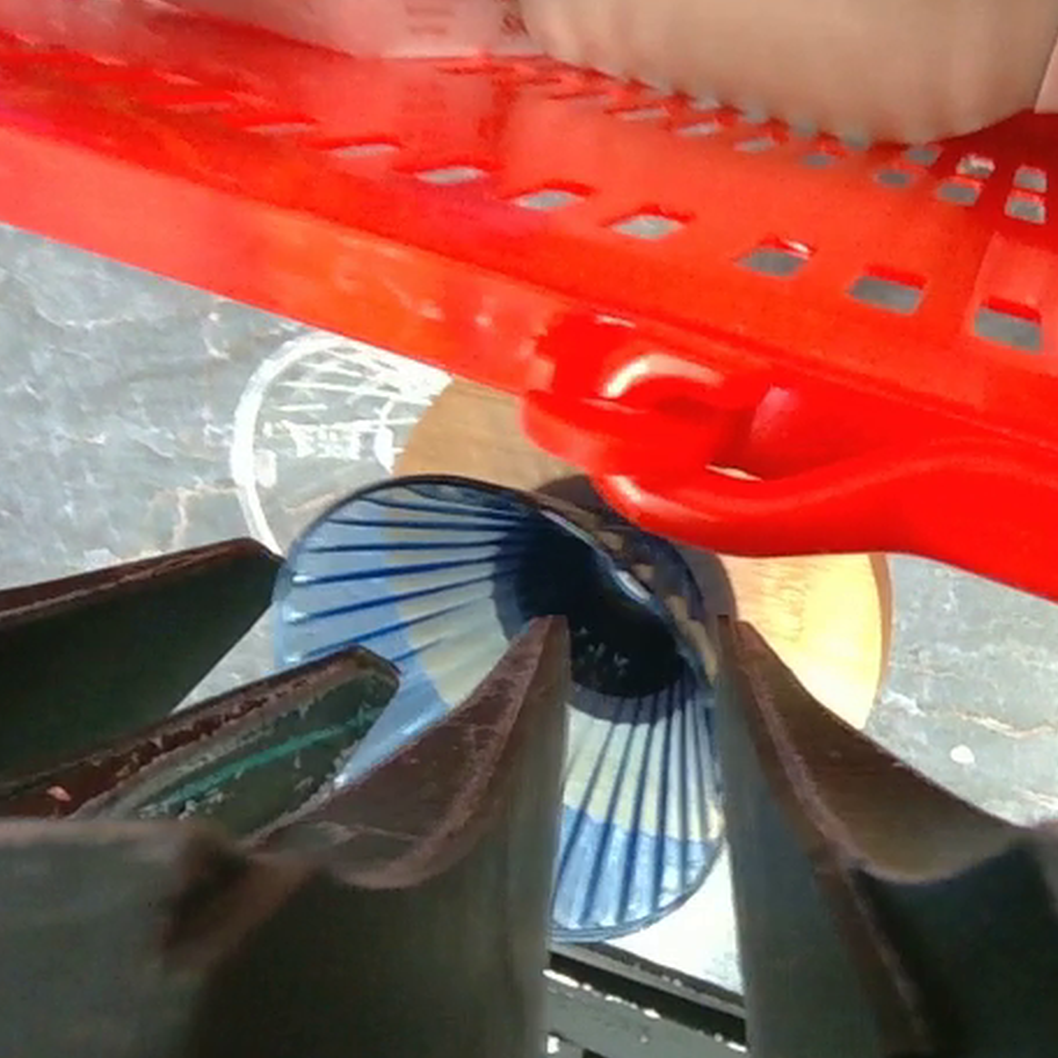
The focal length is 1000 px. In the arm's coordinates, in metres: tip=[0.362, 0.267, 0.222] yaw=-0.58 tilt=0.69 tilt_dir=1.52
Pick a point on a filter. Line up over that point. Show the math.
Filter: pixel (444, 558)
Spot straight below the gripper: (884, 401)
Offset right in the image ≈ -0.060 m
Offset up in the image ≈ -0.006 m
Image right, in the arm's axes = (cos(yaw), sin(yaw)) = (cos(-0.58), sin(-0.58)) = (0.836, -0.548)
Image up, in the arm's axes = (-sin(yaw), cos(yaw)) = (0.548, 0.836)
Move = offset right × image right + offset up × image up = -0.060 × (0.836, -0.548) + (-0.006) × (0.548, 0.836) = (-0.053, 0.028) m
New position = tip + move = (0.362, 0.267) + (-0.053, 0.028) = (0.309, 0.295) m
Length of the move = √((-0.053)² + 0.028²) = 0.060 m
Lined up to begin with (within 0.02 m)? 0.060 ≥ 0.02, so no
